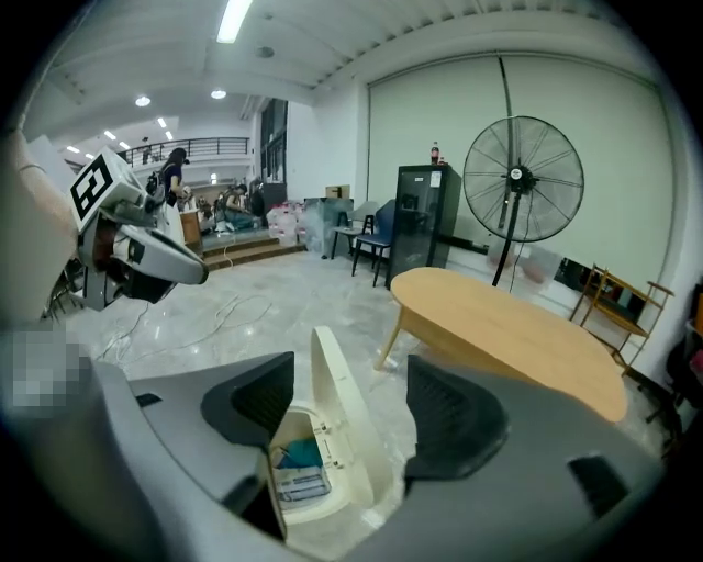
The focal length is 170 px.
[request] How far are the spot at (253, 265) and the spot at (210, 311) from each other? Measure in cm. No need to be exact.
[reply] 100 cm
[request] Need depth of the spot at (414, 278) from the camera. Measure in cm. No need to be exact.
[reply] 70 cm
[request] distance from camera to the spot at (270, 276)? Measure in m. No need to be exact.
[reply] 1.70 m
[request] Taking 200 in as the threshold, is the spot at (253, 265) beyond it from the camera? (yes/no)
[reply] No
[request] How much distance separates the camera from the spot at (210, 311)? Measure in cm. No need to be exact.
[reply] 107 cm
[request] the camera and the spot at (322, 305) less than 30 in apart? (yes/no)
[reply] No
